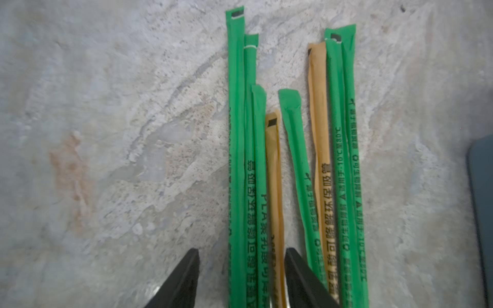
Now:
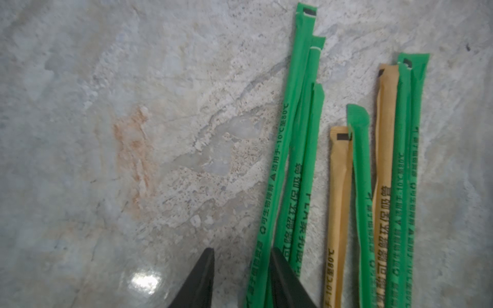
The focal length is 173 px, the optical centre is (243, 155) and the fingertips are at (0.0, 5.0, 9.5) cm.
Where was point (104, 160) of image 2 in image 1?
[43, 187]
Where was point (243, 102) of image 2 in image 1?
[172, 108]
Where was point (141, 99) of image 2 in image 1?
[73, 124]
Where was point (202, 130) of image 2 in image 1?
[134, 142]
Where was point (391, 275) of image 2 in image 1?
[342, 251]
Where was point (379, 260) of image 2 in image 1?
[327, 238]
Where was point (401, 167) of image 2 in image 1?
[339, 141]
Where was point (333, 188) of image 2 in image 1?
[268, 175]
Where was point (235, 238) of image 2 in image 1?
[179, 239]
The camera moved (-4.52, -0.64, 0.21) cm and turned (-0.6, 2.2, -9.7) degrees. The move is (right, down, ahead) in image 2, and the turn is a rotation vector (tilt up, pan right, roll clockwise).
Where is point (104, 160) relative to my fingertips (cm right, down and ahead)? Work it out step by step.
In image 1: (43, 187)
Lens distortion: small
With the camera's turn undone = (43, 187) rotated by (0.6, -2.2, 9.7) degrees = (24, 150)
Disparity in x = 24 − 104 = -80 px
Pixels from centre = 24 − 243 = -219 px
Depth = (focal length × move right − pixels from centre × move ahead) / disparity = (173 × (-4.52) − (-219) × 0.21) / (-80) = (-781.96 − (-45.99)) / (-80) = -735.97 / (-80) = 9.2 cm
Right of the camera = (x − centre x) × depth / focal length = (104 − 243) × 9.2 / 173 = -7.4 cm
Down from the camera = (y − centre y) × depth / focal length = (160 − 155) × 9.2 / 173 = 0.3 cm
From the fingertips = (right, down, depth) − fingertips = (-7.4, 0.3, 9.2) − (0.0, 5.0, 9.5) = (-7.4, -4.7, -0.3) cm
Between the fingers? no
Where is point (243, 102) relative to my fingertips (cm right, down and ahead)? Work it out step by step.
In image 1: (172, 108)
Lens distortion: small
With the camera's turn undone = (172, 108) rotated by (0.6, -2.2, 9.7) degrees = (173, 93)
Disparity in x = 173 − 243 = -70 px
Pixels from centre = 173 − 243 = -70 px
Depth = (focal length × move right − pixels from centre × move ahead) / disparity = (173 × (-4.52) − (-70) × 0.21) / (-70) = (-781.96 − (-14.7)) / (-70) = -767.26 / (-70) = 11.0 cm
Right of the camera ≈ 0.0 cm
Down from the camera ≈ -3.2 cm
From the fingertips = (right, down, depth) − fingertips = (0.0, -3.2, 11.0) − (0.0, 5.0, 9.5) = (0.0, -8.2, 1.5) cm
Between the fingers? no
